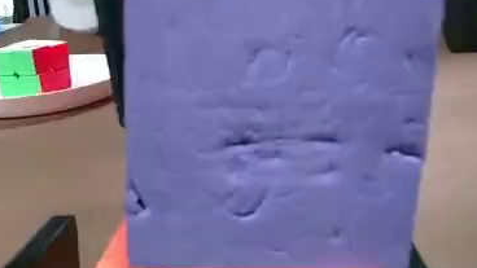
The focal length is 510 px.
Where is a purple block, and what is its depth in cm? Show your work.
Location: (278, 80)
Endpoints: (126, 114), (427, 121)
Span in pixels = √((427 − 126)² + (121 − 114)²) = 301 px
Physical span ≈ 5.8 cm
Distance = focal length × physical span / span in pixels = 510 × 5.8 / 301 = 9.8 cm
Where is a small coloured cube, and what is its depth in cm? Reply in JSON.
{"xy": [30, 67], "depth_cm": 46.2}
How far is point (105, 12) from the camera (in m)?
0.14
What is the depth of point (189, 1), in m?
0.09
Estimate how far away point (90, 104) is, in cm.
46.7
